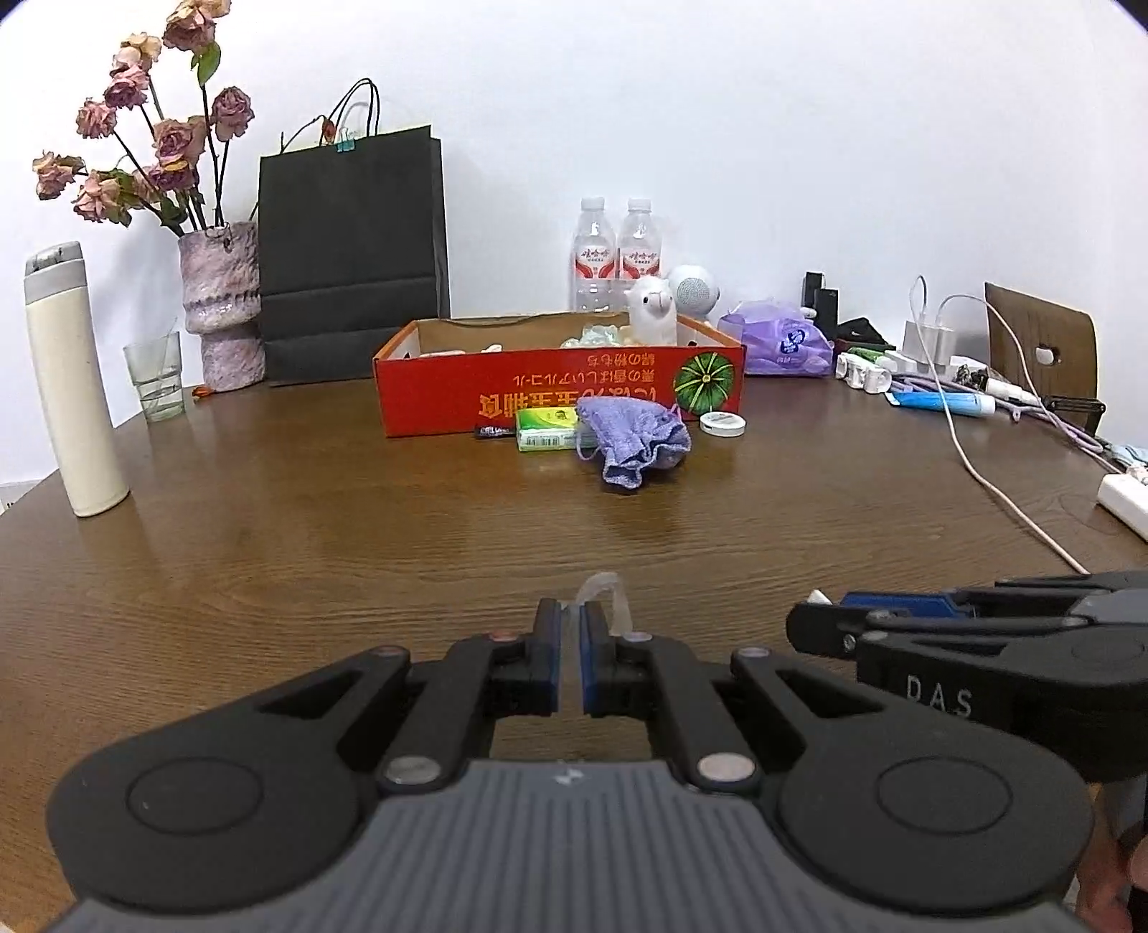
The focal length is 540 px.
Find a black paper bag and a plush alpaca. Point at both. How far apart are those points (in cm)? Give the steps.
Black paper bag: at (352, 252), depth ≈ 58.9 cm
Plush alpaca: at (654, 313), depth ≈ 53.3 cm
Difference across the image ≈ 37.8 cm
Depth difference = 58.9 − 53.3 = 5.6 cm
Total distance = √(difference across the image² + depth difference²) = √(37.8² + 5.6²) = 38.2 cm
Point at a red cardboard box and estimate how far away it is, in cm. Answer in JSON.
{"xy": [560, 392], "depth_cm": 44.6}
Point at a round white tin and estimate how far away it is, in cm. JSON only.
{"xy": [722, 424], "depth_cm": 45.4}
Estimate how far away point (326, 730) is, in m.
0.06
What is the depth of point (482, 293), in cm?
74.2
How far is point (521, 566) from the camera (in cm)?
27.6
